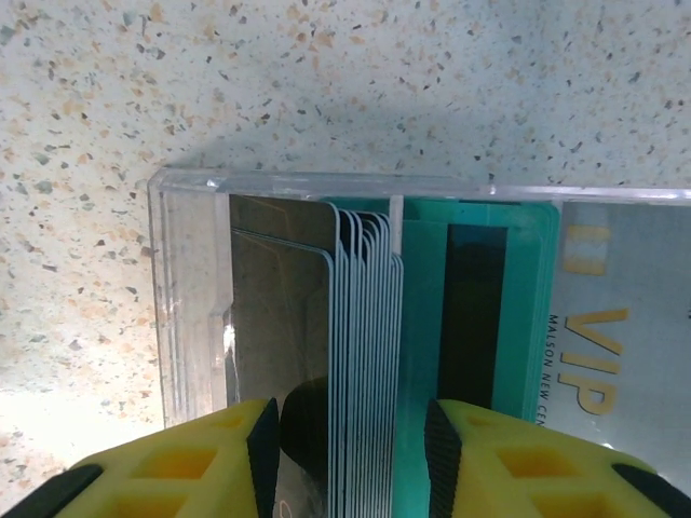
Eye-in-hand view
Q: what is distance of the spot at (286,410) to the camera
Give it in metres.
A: Roughly 0.09 m.
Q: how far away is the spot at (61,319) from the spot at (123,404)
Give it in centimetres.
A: Roughly 3 cm.
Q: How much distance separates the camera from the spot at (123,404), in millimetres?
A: Roughly 124 mm.
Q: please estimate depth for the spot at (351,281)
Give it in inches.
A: Roughly 3 in.
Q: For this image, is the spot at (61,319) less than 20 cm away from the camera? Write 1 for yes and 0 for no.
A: 1
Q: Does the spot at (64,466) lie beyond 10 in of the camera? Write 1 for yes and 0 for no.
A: 0
